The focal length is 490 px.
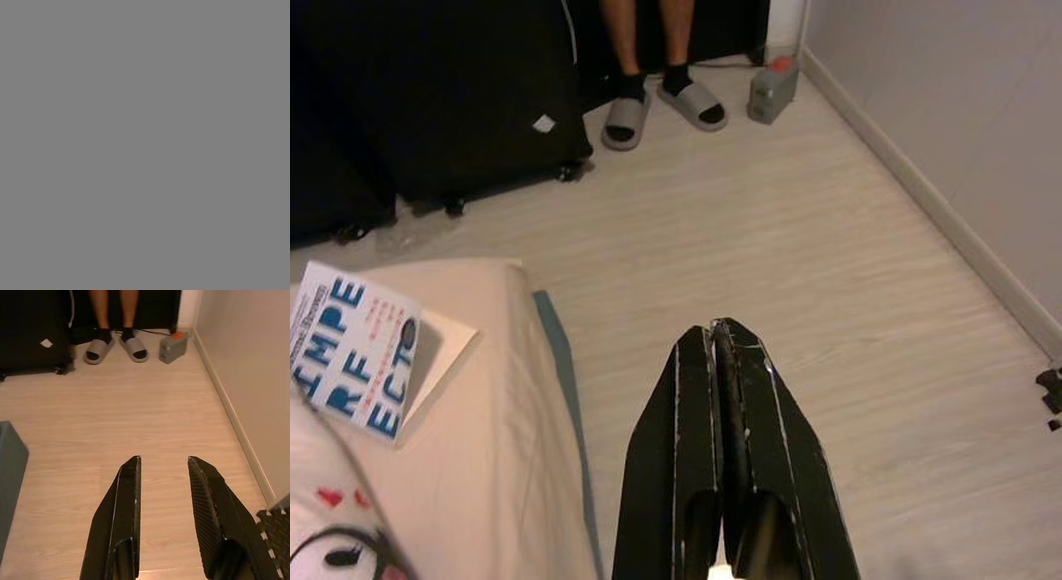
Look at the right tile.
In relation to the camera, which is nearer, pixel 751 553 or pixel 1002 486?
pixel 751 553

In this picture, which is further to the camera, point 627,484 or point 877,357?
point 877,357

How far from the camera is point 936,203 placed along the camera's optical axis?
113.4 centimetres

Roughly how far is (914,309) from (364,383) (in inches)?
37.76

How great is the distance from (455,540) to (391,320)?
0.23 m

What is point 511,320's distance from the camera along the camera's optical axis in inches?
23.93

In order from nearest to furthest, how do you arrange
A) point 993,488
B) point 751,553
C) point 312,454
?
1. point 751,553
2. point 312,454
3. point 993,488

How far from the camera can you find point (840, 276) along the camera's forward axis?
1093 millimetres

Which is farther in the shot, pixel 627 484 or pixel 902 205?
pixel 902 205

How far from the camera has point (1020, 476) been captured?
0.84m

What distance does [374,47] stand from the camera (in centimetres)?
90.9

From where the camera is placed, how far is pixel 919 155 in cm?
114.7

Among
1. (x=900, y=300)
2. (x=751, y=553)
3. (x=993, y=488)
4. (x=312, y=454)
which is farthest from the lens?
(x=900, y=300)

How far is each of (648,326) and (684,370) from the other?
948 mm

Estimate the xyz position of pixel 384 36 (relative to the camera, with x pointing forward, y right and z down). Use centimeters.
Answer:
(89.9, -53.0, -45.7)

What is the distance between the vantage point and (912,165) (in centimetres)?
118.1

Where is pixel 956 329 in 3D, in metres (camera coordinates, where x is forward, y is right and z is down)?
(1.001, 0.550, 0.077)

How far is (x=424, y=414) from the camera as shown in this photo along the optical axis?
0.51 meters

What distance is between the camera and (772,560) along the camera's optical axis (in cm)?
6.9

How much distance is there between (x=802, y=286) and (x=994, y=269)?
15.04 inches

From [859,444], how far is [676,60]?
1.10 m

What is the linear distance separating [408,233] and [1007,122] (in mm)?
1306

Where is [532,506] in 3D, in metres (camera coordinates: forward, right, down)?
(0.476, -0.141, 0.204)
